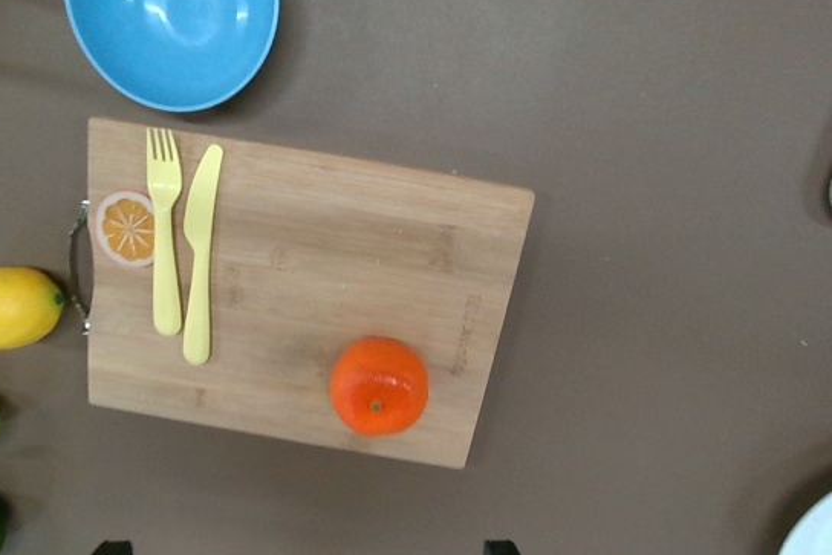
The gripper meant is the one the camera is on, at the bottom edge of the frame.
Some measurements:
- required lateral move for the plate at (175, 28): Left
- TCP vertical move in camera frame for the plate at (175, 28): Up
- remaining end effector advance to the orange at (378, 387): 26 centimeters
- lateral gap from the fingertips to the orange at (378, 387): Right 3 centimeters
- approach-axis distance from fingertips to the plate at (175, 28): 26 centimeters
